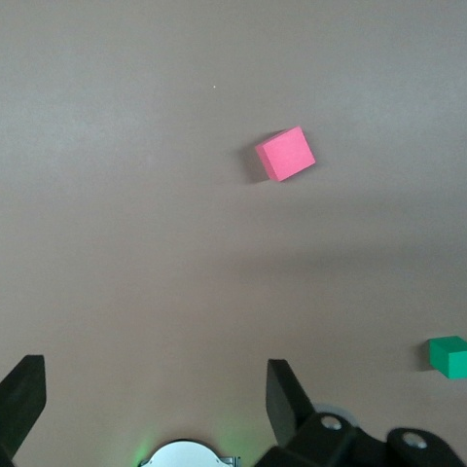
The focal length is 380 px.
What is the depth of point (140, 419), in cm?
70.2
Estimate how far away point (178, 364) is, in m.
0.678
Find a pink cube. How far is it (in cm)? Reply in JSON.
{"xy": [286, 154], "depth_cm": 54.6}
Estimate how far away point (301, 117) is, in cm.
58.7
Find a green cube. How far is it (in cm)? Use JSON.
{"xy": [453, 356], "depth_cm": 61.5}
